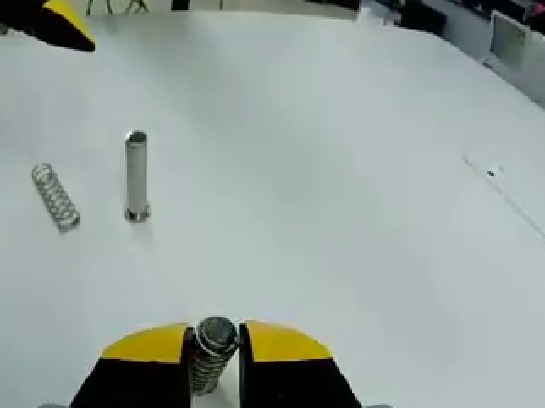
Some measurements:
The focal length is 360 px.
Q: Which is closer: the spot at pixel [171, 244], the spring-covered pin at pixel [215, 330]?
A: the spring-covered pin at pixel [215, 330]
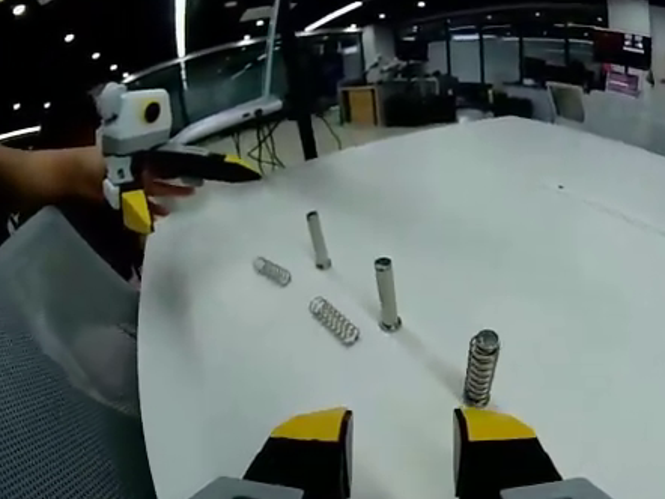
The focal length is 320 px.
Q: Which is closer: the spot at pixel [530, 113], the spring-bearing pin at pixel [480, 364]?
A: the spring-bearing pin at pixel [480, 364]
